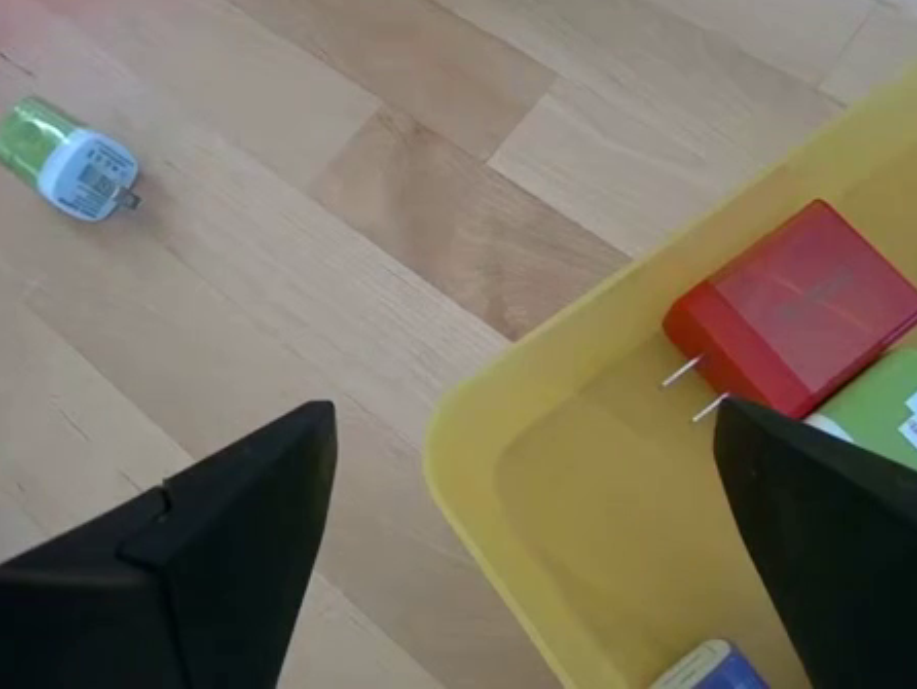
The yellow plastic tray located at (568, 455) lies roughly 10.1 cm from the fingertips.
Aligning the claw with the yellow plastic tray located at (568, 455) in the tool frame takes 1.8 cm right and 5.6 cm down.
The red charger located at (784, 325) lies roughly 10.6 cm from the fingertips.
